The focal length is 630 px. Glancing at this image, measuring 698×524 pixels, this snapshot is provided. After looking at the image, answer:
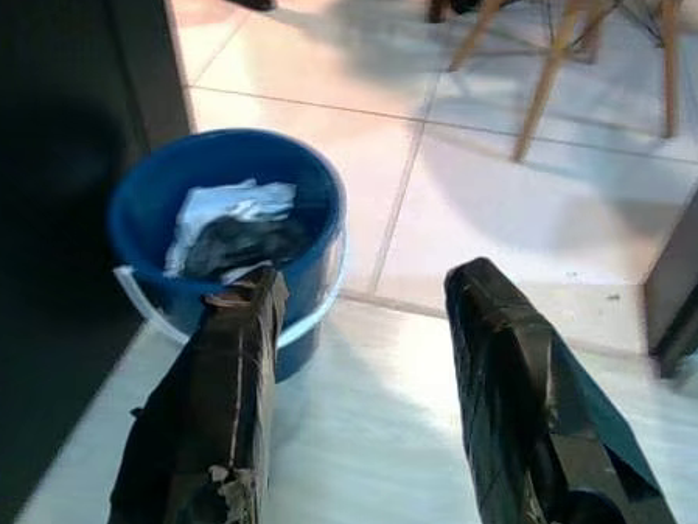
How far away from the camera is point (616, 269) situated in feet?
3.446

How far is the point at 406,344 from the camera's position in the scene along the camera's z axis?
0.950 meters

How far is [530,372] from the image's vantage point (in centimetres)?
7.5

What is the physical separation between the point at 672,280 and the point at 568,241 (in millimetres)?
217

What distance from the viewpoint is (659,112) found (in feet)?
4.380

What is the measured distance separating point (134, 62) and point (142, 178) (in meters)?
0.154

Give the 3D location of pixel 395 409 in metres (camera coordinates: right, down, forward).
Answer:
(0.063, 0.200, 0.886)

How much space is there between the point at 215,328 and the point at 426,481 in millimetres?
805

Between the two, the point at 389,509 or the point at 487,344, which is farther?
the point at 389,509

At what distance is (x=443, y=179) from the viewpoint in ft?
3.901

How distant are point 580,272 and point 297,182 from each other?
1.620 ft

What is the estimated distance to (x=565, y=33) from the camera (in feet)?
3.595

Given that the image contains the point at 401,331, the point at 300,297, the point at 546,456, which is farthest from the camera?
the point at 401,331

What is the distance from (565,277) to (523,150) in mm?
297

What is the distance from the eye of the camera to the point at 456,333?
0.099 metres

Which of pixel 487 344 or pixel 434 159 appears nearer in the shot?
pixel 487 344

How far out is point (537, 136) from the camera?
1.276m

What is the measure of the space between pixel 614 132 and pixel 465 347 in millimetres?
1329

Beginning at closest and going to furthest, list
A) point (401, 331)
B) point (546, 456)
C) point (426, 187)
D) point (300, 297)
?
1. point (546, 456)
2. point (300, 297)
3. point (401, 331)
4. point (426, 187)

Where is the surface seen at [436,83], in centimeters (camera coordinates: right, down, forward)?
(19.4, -40.0, 139.3)

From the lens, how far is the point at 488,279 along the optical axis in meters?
0.097

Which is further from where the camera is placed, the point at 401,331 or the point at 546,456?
the point at 401,331

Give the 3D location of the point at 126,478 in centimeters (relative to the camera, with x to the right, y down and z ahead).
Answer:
(-2.4, 2.3, 6.7)
